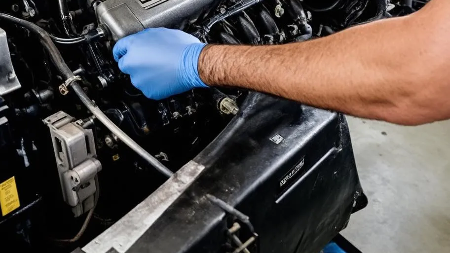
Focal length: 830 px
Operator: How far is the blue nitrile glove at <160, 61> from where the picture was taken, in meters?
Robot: 1.449
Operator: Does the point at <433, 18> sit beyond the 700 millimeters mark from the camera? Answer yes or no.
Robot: yes
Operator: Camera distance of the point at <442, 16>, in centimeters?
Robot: 125.9
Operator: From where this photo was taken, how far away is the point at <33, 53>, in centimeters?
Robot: 158.8
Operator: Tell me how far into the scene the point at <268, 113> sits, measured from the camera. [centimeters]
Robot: 147.2
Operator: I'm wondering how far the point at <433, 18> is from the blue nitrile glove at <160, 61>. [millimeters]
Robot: 468
